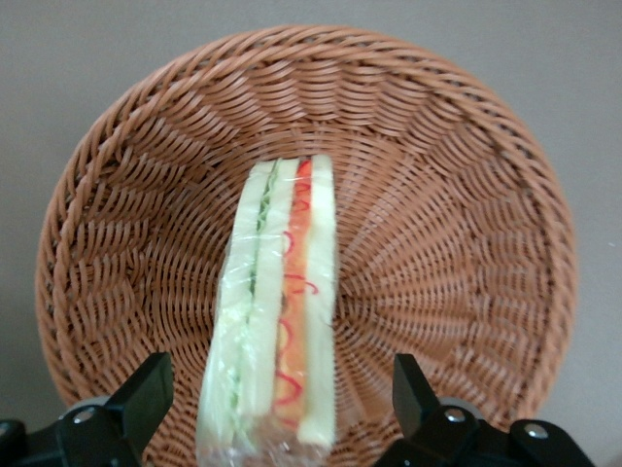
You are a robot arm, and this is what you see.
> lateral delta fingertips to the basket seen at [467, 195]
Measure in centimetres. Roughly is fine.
Around 11 centimetres to the right.
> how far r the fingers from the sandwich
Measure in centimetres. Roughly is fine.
Estimated at 2 centimetres.
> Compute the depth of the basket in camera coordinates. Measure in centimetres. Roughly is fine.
Its depth is about 23 centimetres.
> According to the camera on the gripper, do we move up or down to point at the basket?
Up, in its own frame.
